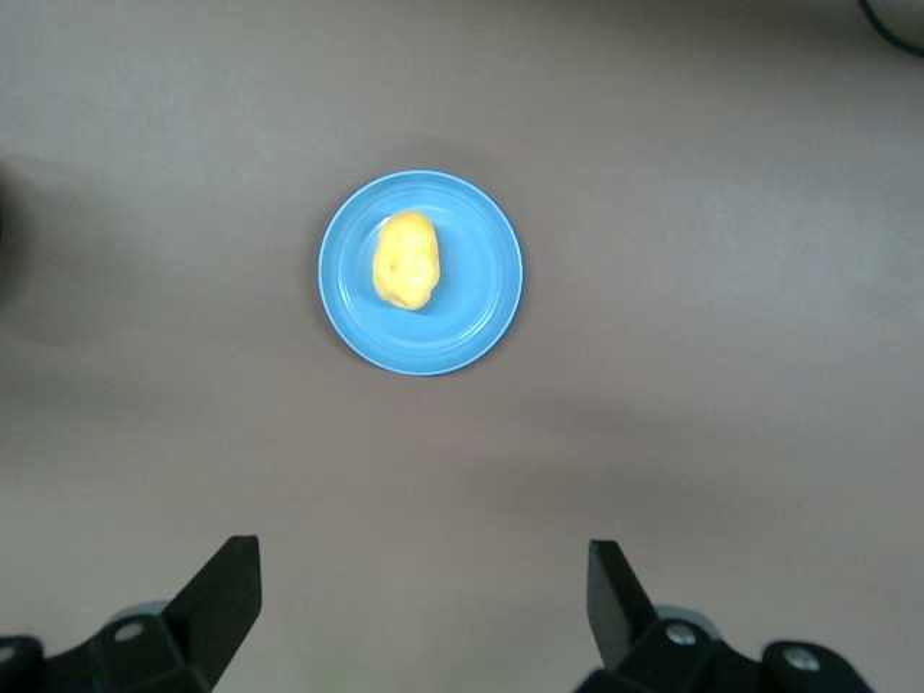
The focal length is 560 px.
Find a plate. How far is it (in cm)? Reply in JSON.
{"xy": [435, 340], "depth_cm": 56.6}
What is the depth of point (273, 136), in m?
0.536
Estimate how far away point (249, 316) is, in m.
0.559
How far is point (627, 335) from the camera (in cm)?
58.2
